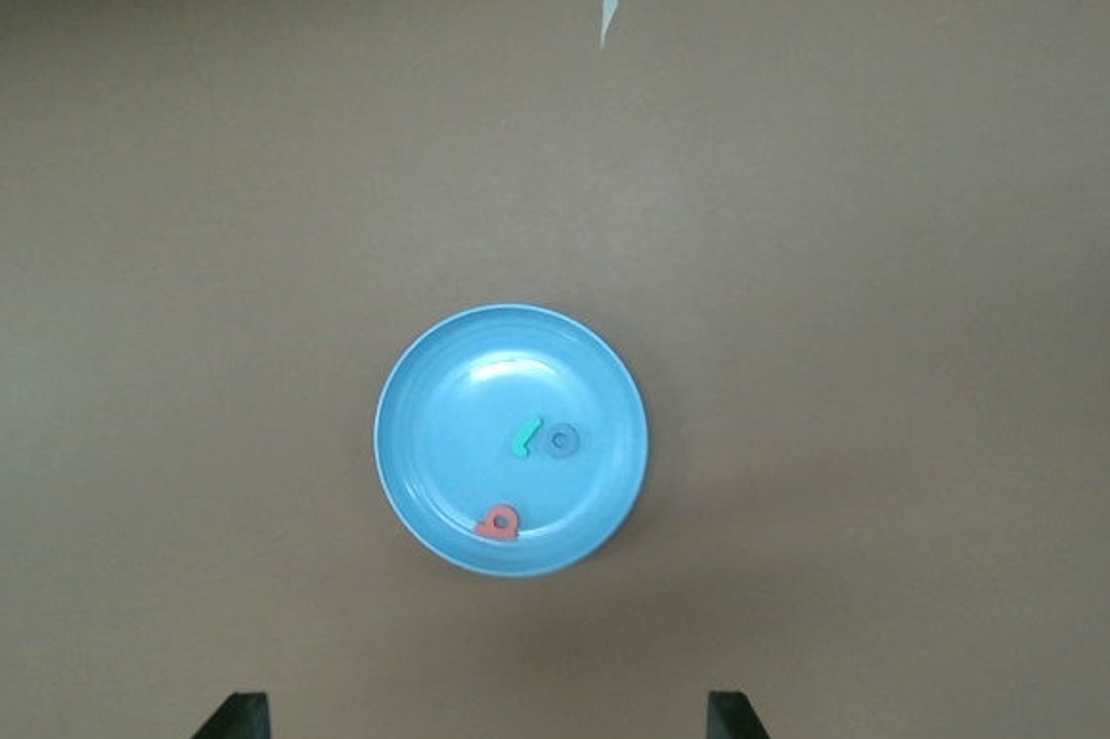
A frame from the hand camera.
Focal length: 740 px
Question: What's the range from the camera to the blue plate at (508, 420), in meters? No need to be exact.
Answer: 0.55 m

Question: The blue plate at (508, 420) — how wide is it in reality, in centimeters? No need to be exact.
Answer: 20 cm

